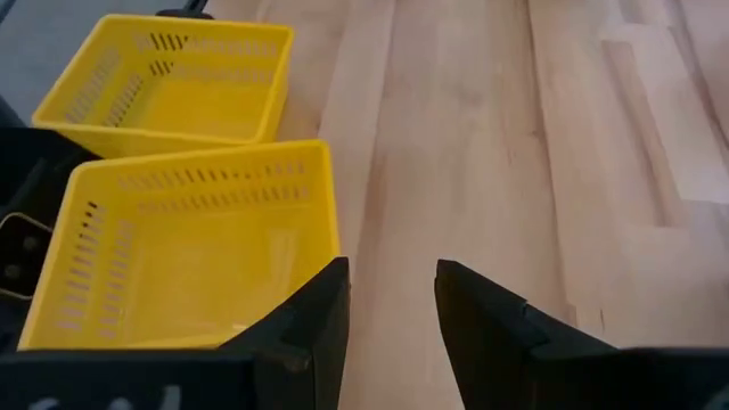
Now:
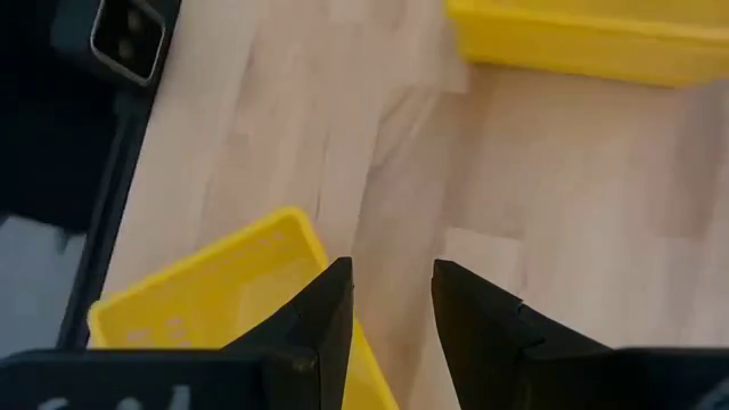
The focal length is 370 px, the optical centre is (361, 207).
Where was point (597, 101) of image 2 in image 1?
hidden
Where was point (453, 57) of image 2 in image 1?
hidden
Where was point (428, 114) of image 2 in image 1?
hidden
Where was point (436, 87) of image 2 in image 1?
hidden
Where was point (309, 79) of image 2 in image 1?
[204, 288]
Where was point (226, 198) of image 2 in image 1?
out of view
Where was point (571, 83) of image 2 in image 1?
hidden
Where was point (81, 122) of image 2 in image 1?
out of view
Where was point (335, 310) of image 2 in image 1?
on the gripper
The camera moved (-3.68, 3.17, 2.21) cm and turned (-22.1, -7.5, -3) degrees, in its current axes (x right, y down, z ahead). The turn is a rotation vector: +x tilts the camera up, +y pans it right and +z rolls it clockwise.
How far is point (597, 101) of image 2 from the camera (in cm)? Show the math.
Match in image 1: hidden, so can't triangulate
Depth ≈ 20.8 cm
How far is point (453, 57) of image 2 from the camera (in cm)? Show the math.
Match in image 1: hidden, so can't triangulate
Depth ≈ 22.0 cm
